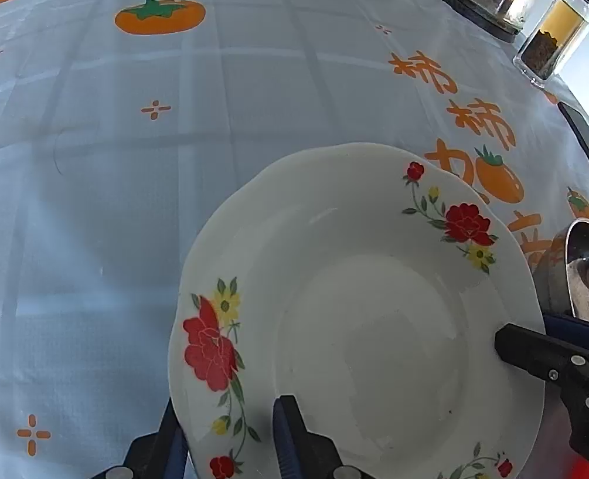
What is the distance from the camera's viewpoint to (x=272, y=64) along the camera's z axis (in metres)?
0.273

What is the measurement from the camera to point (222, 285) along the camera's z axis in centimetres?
11.7

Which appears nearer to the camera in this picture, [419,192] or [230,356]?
[230,356]

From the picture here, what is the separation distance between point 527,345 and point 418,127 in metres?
0.192

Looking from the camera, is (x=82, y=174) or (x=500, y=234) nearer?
(x=500, y=234)

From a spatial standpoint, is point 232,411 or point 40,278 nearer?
point 232,411

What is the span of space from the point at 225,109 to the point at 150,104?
0.053 metres

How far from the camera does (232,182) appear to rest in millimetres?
210

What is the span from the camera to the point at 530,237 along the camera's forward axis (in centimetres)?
25.1

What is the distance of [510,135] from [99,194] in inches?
14.52

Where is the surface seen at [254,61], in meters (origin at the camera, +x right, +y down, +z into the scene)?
(-0.026, -0.148, 0.271)

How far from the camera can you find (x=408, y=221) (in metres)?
0.160

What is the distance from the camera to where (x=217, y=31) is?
0.289 m

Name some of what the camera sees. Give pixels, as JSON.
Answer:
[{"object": "glass jar", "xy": [559, 32]}]

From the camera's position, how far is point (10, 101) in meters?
0.217

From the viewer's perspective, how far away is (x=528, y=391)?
135 millimetres

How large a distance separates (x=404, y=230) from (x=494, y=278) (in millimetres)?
54

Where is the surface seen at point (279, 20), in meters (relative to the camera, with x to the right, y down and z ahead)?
(-0.004, -0.223, 0.316)
